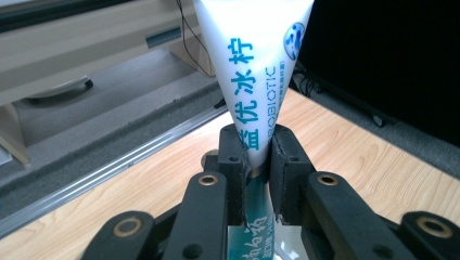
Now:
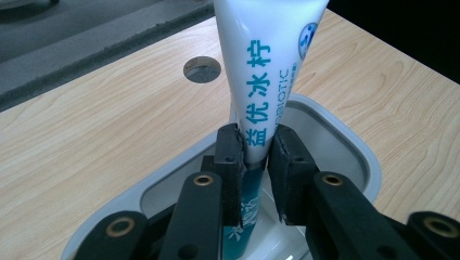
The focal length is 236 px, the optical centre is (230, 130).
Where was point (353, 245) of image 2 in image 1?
on the gripper
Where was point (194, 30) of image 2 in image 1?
[208, 127]
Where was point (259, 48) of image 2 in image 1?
moved
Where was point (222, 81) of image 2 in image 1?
hidden
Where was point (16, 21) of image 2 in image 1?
[57, 104]
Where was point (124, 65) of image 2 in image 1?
[155, 160]
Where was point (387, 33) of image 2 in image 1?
[380, 97]
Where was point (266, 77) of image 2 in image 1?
moved
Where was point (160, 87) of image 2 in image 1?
[183, 177]
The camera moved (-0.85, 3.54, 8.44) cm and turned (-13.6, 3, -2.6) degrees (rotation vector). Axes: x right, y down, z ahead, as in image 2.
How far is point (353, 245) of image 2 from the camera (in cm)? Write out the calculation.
Match in image 1: it moves with the camera, so can't triangulate
Depth ≈ 5.0 cm
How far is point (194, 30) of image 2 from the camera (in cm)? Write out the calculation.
Match in image 1: (208, 127)
Lens distortion: small
Without the rotation = (208, 127) rotated by (13.6, -3, 2.6) degrees = (196, 68)
Parallax in y = 68 − 30 = 38 px
Pixels from centre = 68 − 130 = -62 px
Depth = (focal length × move down − pixels from centre × move ahead) ÷ parallax = (236 × 3.54 − (-62) × 8.44) ÷ 38 = (835.44 − (-523.28)) ÷ 38 = 1358.72 ÷ 38 = 35.8 cm
